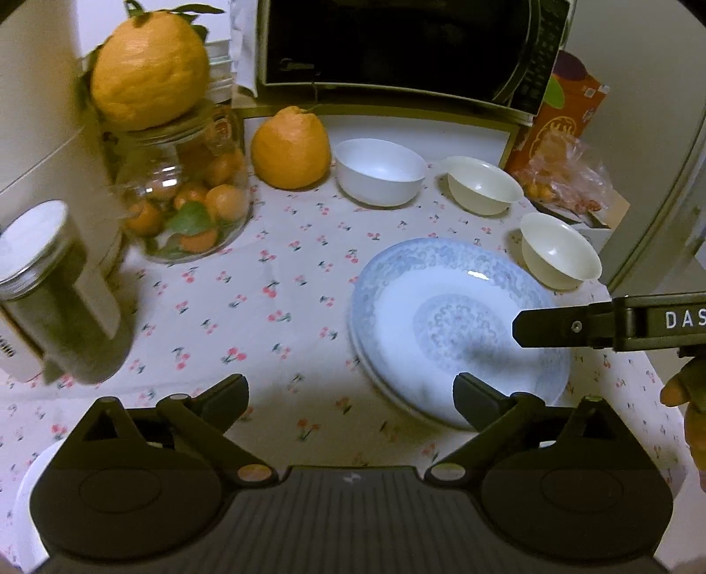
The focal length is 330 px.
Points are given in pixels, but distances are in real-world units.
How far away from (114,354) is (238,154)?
0.21 m

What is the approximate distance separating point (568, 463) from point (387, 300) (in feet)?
0.69

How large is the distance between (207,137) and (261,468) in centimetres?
26.5

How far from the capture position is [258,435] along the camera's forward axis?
185 mm

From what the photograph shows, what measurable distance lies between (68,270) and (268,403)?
0.15 meters

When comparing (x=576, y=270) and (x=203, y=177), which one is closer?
(x=203, y=177)

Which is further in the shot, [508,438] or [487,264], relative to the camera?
[487,264]

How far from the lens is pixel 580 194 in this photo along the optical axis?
21.82 inches

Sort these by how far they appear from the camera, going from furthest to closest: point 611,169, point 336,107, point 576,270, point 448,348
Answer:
point 611,169, point 336,107, point 576,270, point 448,348

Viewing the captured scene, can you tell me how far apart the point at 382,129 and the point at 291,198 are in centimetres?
19.1

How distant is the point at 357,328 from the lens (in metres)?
0.22

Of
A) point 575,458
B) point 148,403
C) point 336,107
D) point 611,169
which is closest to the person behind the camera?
point 575,458

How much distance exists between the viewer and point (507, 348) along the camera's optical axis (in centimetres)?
24.2

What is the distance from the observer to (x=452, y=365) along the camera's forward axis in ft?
0.74

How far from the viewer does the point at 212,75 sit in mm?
254

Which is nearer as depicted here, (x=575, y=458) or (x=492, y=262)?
(x=575, y=458)

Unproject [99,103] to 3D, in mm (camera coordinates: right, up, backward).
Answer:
(-175, 138, -147)

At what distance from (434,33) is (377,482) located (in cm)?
43.0

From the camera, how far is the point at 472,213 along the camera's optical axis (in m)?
0.39

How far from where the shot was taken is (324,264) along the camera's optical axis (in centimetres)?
28.9

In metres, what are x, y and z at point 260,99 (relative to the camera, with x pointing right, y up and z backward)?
(-0.119, 0.269, -0.368)

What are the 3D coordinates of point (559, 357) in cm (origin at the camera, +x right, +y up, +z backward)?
(15.8, -4.2, -21.1)

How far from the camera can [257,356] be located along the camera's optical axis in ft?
0.72
